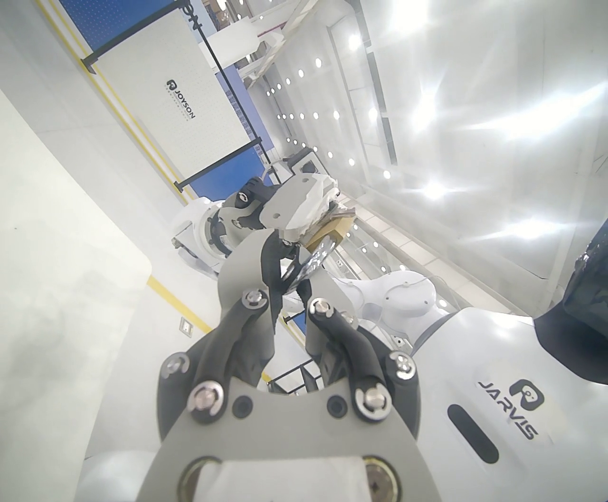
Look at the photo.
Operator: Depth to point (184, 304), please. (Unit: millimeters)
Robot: 1702
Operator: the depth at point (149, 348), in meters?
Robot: 1.196
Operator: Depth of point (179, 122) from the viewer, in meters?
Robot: 2.415
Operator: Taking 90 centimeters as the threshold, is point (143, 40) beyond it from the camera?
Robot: Yep
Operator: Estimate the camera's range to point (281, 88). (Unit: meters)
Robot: 10.327
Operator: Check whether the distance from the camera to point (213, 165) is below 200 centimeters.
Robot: Nope
